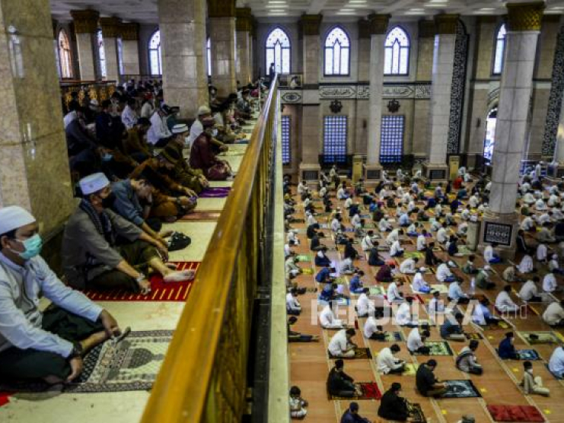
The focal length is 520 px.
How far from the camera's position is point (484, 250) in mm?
12337

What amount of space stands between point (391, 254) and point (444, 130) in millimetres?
8124

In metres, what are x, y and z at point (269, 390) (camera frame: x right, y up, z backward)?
(-0.05, -0.76, -2.20)

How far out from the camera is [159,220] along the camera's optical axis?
452 centimetres

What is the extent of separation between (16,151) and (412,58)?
1980 centimetres

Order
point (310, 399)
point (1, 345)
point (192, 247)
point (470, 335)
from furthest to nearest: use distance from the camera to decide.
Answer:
point (470, 335) → point (310, 399) → point (192, 247) → point (1, 345)

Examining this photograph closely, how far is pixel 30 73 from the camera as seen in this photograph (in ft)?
9.95

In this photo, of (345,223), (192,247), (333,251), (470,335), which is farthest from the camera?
(345,223)

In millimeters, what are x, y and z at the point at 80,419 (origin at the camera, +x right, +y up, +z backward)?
(-808, -833, -2062)

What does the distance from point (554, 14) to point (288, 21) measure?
972 cm

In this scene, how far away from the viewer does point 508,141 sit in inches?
455

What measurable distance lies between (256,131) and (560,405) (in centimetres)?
652

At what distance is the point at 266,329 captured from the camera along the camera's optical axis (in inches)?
82.2

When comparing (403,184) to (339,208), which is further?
(403,184)

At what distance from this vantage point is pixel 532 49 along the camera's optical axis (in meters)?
11.1

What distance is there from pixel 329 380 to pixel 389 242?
628 cm

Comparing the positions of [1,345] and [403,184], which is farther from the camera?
[403,184]

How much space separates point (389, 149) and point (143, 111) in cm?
1411

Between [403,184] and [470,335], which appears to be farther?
[403,184]

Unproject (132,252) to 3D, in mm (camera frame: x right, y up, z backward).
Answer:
(-1003, -277, -3454)

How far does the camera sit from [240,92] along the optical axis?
1386cm

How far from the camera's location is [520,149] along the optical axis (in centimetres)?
1162

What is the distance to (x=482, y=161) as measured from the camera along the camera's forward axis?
68.6 ft
